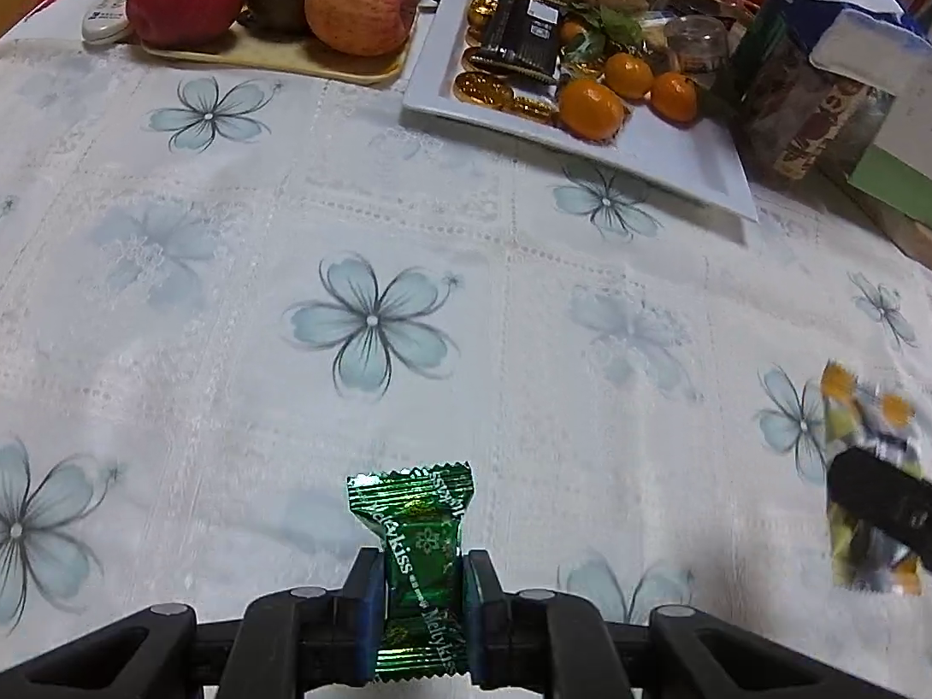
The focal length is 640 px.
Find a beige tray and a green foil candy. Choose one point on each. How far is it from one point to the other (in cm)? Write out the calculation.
Beige tray: pixel (287, 52), depth ≈ 38.7 cm
Green foil candy: pixel (420, 535), depth ≈ 15.3 cm
Offset in the image plane ≈ 29.9 cm
Depth offset = 38.7 - 15.3 = 23.4 cm
Straight-line distance = √(offset in the image plane² + depth offset²) = √(29.9² + 23.4²) = 38.0 cm
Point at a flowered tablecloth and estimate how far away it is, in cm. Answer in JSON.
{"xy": [168, 244], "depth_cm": 29.2}
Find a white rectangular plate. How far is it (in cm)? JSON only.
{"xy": [672, 159], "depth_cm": 41.3}
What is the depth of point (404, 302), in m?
0.304
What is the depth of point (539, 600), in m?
0.107
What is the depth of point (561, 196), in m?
0.366
